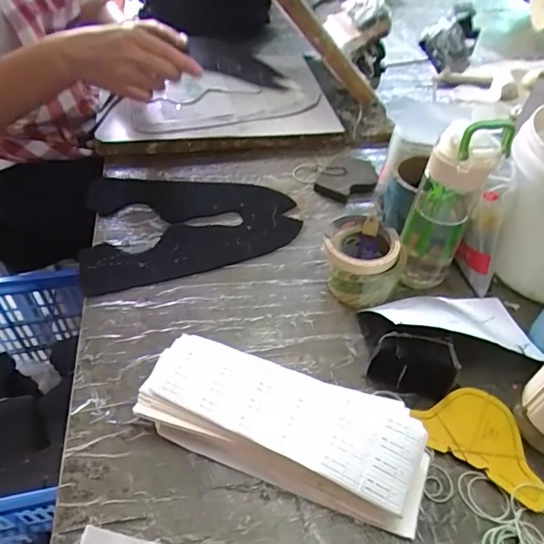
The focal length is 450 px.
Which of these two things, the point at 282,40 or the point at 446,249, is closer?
the point at 446,249

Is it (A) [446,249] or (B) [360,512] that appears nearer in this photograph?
(B) [360,512]

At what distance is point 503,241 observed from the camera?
0.572m

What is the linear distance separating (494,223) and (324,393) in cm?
30.8

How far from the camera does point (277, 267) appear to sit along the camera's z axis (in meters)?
0.628

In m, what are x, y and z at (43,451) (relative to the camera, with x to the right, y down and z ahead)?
(-0.384, 0.303, 0.760)

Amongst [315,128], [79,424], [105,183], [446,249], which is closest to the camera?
[79,424]

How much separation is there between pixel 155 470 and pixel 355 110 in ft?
2.457

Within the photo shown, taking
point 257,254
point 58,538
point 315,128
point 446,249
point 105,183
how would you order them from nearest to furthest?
point 58,538 → point 446,249 → point 257,254 → point 105,183 → point 315,128

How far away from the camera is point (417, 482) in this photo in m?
0.431

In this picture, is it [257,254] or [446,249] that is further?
[257,254]

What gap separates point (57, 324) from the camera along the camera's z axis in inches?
36.36

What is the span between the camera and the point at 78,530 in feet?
1.299

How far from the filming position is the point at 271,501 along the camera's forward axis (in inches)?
16.71

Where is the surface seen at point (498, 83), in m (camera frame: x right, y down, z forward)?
(0.500, -0.415, 0.998)

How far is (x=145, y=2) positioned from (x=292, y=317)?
3.535 ft

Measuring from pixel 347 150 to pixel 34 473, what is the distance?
30.25 inches

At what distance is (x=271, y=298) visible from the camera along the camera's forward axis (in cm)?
59.0

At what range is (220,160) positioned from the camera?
31.33 inches

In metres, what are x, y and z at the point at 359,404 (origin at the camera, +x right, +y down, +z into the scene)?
(0.087, 0.132, 0.449)

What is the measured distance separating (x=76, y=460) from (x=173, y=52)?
1.474 ft

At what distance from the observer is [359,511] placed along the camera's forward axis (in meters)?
0.417

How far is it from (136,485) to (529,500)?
369mm
